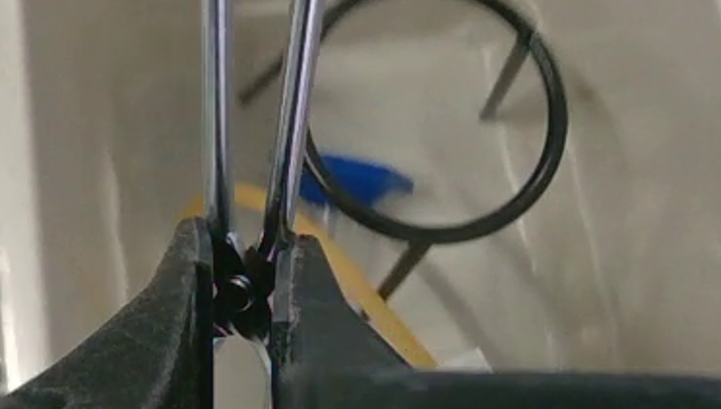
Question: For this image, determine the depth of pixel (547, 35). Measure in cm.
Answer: 33.2 centimetres

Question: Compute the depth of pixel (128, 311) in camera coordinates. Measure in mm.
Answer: 105 millimetres

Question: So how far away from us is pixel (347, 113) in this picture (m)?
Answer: 0.368 metres

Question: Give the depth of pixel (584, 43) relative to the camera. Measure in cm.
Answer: 30.8 centimetres

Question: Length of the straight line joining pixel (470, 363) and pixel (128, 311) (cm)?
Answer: 26.8 centimetres

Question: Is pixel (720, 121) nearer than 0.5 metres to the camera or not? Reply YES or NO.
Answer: YES

